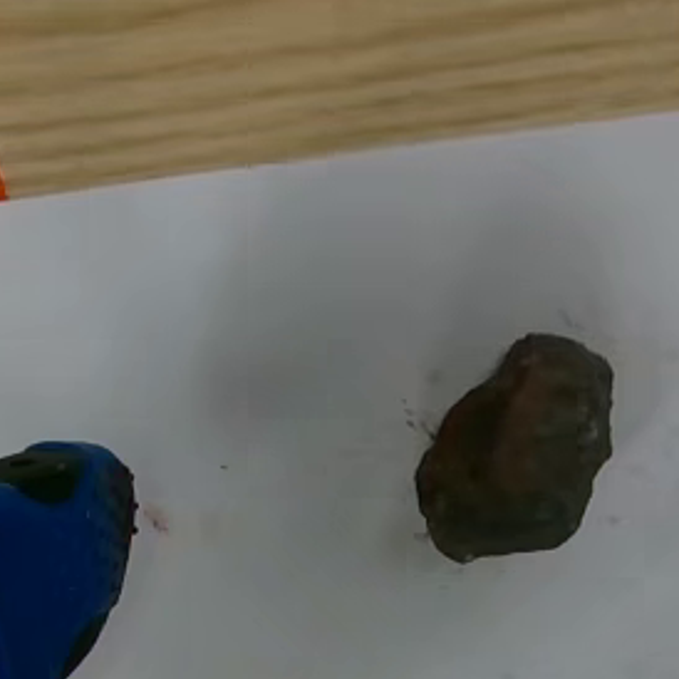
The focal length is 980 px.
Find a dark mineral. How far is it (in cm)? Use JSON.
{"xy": [519, 452], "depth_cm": 10.9}
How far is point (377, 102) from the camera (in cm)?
11.2
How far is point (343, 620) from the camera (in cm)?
14.1
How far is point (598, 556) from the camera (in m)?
0.135
